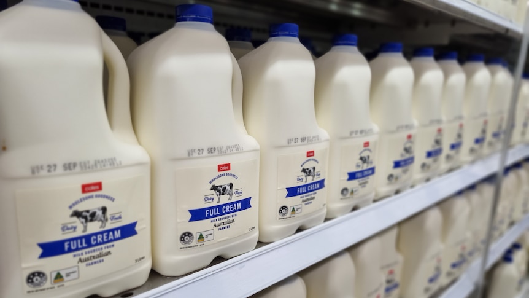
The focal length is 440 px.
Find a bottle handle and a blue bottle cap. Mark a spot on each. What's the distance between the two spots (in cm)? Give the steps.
Bottle handle: pixel (118, 91), depth ≈ 39.8 cm
Blue bottle cap: pixel (194, 13), depth ≈ 42.0 cm
Difference in the image plane ≈ 10.2 cm
Depth difference = 42.0 - 39.8 = 2.2 cm
Distance = √(difference in the image plane² + depth difference²) = √(10.2² + 2.2²) = 10.4 cm
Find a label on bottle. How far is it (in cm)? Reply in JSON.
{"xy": [81, 231], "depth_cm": 36.6}
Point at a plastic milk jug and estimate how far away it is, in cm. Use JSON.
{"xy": [195, 157], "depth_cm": 41.5}
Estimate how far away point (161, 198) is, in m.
0.41
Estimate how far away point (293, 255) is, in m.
0.51
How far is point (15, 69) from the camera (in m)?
0.33
